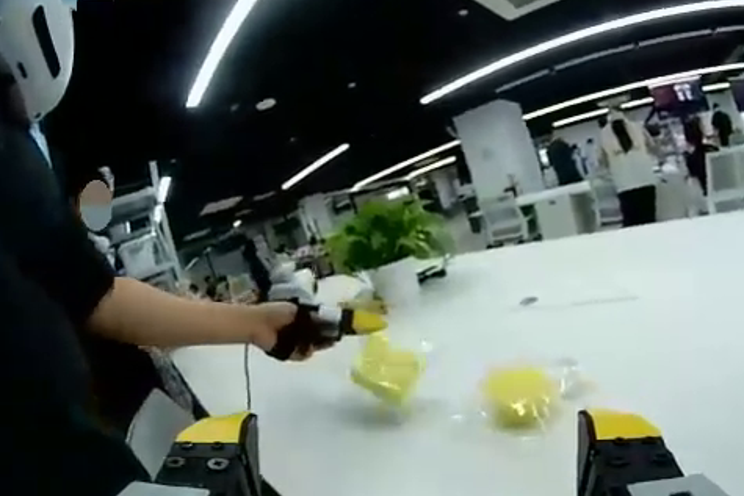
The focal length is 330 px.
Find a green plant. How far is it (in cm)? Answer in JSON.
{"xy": [387, 230], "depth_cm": 93.8}
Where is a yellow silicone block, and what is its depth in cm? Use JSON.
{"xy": [523, 393], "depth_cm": 33.9}
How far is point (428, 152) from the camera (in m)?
5.475
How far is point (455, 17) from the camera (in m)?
2.599
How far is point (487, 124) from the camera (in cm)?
537.2
